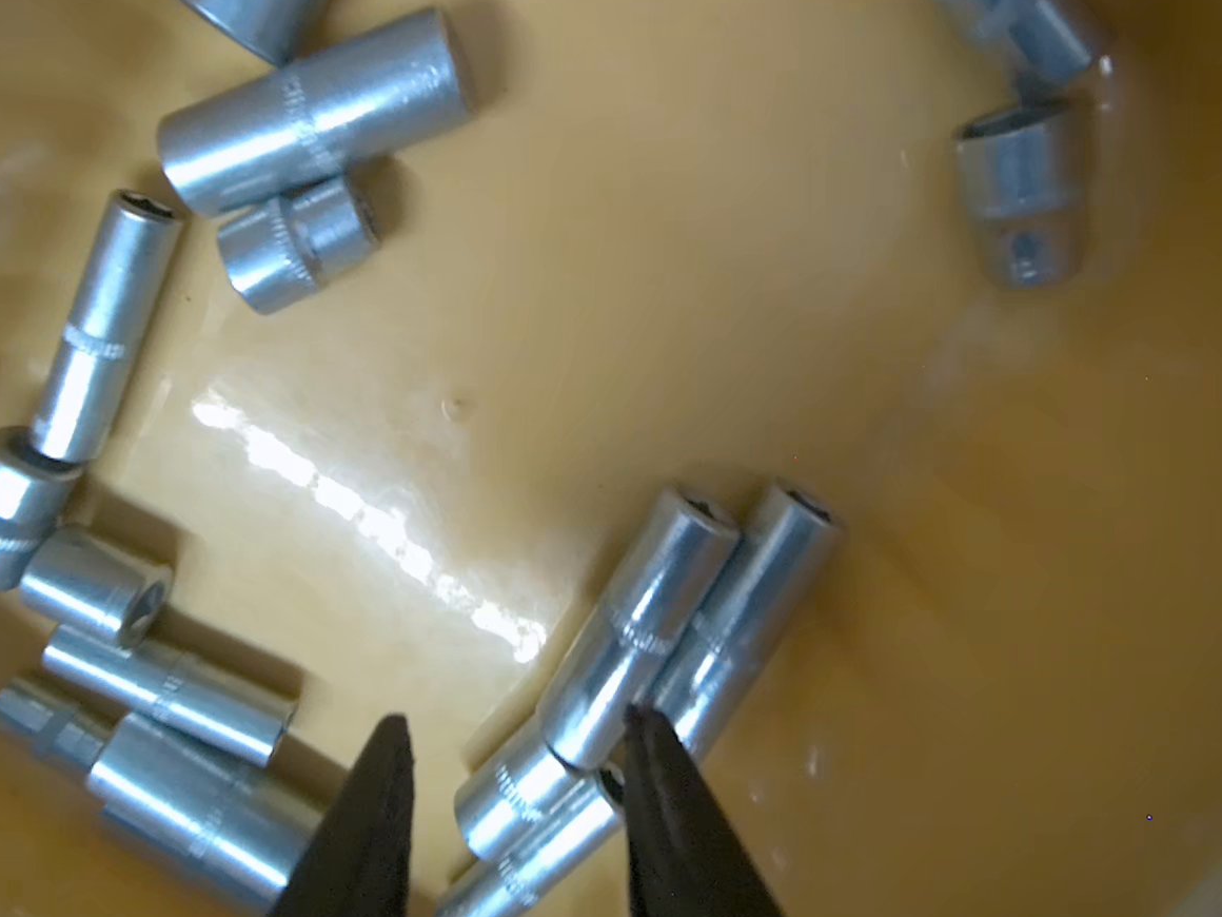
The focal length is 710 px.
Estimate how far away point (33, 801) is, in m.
0.134
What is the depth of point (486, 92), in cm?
11.7
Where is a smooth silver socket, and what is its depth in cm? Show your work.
Location: (376, 91)
Edge pixels: (169, 179), (459, 59)
Apparent span = sqrt((459 - 169)**2 + (179 - 59)**2) = 314 px
Real span ~ 4.8 cm
Depth = focal length * real span / apparent span = 710 * 4.8 / 314 = 10.9 cm
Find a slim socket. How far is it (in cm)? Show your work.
Location: (137, 227)
Edge pixels: (60, 460), (149, 200)
Apparent span = sqrt((149 - 60)**2 + (460 - 200)**2) = 275 px
Real span ~ 4.5 cm
Depth = focal length * real span / apparent span = 710 * 4.5 / 275 = 11.6 cm
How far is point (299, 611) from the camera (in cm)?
13.6
